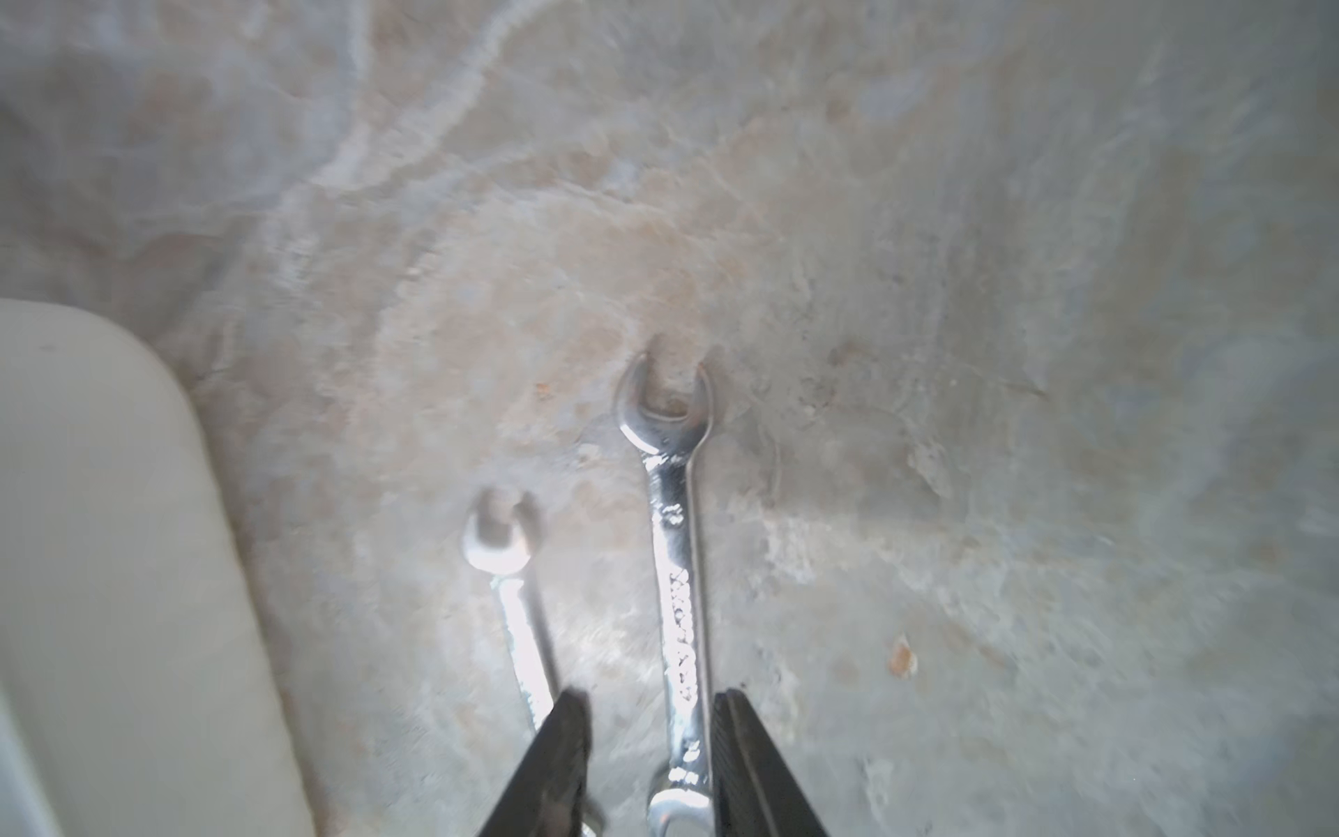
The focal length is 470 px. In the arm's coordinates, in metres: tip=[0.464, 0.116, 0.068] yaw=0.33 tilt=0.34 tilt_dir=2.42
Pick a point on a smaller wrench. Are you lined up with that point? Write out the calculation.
Smaller wrench: at (499, 545)
Spot straight below the gripper: (684, 586)
Error right in the image ≈ -0.060 m
Error up in the image ≈ 0.008 m
Image right, in the arm's axes = (cos(yaw), sin(yaw)) = (cos(0.33), sin(0.33)) = (0.946, 0.324)
Image up, in the arm's axes = (-sin(yaw), cos(yaw)) = (-0.324, 0.946)
Move = error right × image right + error up × image up = -0.060 × (0.946, 0.324) + 0.008 × (-0.324, 0.946) = (-0.059, -0.012) m
Goal = tip + move = (0.464, 0.116) + (-0.059, -0.012) = (0.405, 0.104) m
Distance to move = √((-0.059)² + (-0.012)²) = 0.060 m
Lined up (within 0.02 m)? 0.060 ≥ 0.02, so no
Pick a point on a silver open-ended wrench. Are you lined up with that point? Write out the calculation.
Silver open-ended wrench: at (667, 437)
Spot straight below the gripper: (684, 586)
Error right in the image ≈ -0.007 m
Error up in the image ≈ 0.042 m
Image right, in the arm's axes = (cos(yaw), sin(yaw)) = (cos(0.33), sin(0.33)) = (0.946, 0.324)
Image up, in the arm's axes = (-sin(yaw), cos(yaw)) = (-0.324, 0.946)
Move = error right × image right + error up × image up = -0.007 × (0.946, 0.324) + 0.042 × (-0.324, 0.946) = (-0.020, 0.037) m
Goal = tip + move = (0.464, 0.116) + (-0.020, 0.037) = (0.444, 0.153) m
Distance to move = √((-0.020)² + 0.037²) = 0.042 m
Lined up (within 0.02 m)? 0.042 ≥ 0.02, so no
